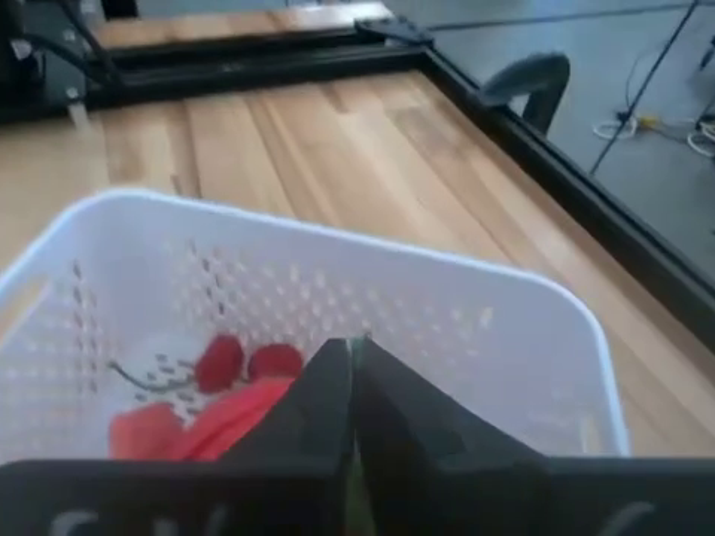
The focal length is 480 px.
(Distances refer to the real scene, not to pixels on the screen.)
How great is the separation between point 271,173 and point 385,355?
0.265 m

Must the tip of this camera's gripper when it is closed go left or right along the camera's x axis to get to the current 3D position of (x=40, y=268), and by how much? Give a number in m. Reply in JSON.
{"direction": "left", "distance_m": 0.110}

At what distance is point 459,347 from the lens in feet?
0.662

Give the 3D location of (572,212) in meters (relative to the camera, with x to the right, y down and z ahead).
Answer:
(0.143, -0.037, 0.340)

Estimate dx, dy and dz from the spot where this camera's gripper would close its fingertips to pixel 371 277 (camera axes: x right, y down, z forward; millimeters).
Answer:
(6, -16, 76)

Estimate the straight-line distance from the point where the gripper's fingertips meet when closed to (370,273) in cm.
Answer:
7.7

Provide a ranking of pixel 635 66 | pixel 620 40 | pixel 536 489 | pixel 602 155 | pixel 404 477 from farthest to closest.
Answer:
pixel 620 40 > pixel 635 66 > pixel 602 155 > pixel 404 477 > pixel 536 489

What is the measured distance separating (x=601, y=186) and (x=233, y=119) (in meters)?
0.272

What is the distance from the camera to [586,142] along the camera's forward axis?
6.396ft

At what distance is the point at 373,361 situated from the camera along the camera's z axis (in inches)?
3.66

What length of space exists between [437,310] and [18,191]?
28.4 cm

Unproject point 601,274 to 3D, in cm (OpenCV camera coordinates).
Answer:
(14.6, 0.4, 30.6)

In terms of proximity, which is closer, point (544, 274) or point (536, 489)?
point (536, 489)

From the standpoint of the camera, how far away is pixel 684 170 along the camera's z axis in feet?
6.125

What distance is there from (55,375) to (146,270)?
57 mm

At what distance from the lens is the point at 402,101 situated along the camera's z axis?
426 millimetres

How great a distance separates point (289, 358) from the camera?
0.710 feet

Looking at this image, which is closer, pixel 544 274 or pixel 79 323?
pixel 79 323

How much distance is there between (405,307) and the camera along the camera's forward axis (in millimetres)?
192

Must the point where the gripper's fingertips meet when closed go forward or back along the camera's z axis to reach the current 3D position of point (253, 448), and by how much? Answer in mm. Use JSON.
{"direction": "back", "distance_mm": 51}

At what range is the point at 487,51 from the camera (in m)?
2.498

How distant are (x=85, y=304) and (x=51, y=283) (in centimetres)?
2.2

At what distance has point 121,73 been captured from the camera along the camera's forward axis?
39.0 cm

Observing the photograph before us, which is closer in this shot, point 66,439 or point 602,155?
point 66,439

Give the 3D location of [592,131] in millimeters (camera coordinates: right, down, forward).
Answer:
(921, -539, 2009)

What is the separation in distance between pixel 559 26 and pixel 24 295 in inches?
126.96

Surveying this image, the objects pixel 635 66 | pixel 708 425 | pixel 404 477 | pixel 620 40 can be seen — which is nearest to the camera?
pixel 404 477
